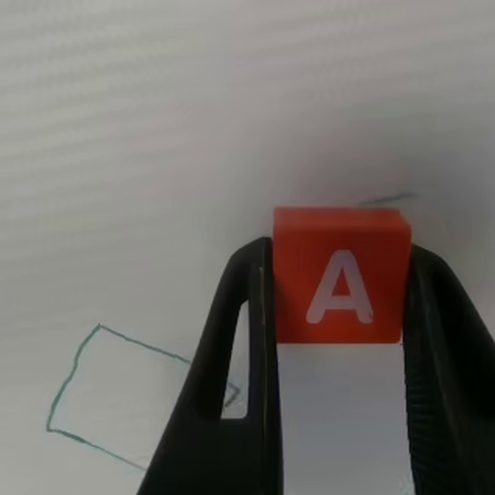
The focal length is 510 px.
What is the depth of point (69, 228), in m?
0.121
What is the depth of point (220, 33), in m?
0.106
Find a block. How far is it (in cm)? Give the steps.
Position in the image: (339, 247)
Endpoints: (275, 275), (406, 275)
Size in the image = 406 − 275 = 131 px
Physical size ≈ 2.8 cm
Depth = focal length × physical size ÷ size in the image = 510 × 2.8 ÷ 131 = 10.9 cm
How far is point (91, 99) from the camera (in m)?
0.110
